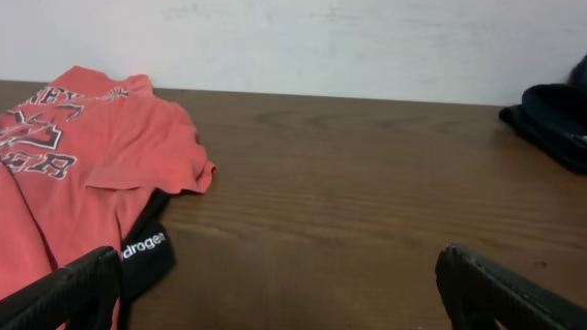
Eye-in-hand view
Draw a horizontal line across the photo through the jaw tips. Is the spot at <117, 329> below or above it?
Below.

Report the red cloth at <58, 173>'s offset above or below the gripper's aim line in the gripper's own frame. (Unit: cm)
Down by 10.3 centimetres.

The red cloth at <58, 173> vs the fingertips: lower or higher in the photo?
Higher.

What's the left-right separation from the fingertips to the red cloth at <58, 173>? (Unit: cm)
Left by 22.6 centimetres.

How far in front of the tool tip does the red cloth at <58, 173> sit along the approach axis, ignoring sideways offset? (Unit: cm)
21.9 centimetres.

